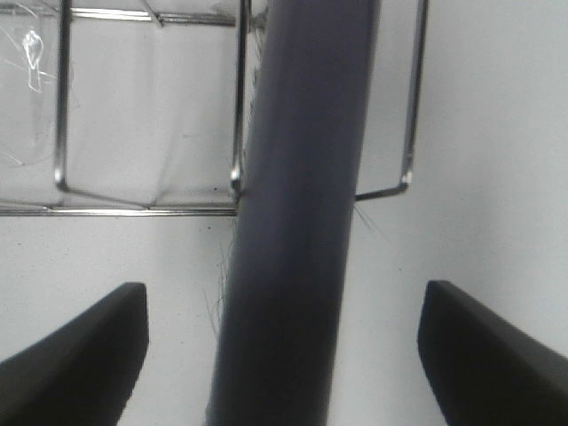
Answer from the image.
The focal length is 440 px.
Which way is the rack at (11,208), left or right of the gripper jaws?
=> left
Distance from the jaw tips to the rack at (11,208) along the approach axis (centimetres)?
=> 8.3
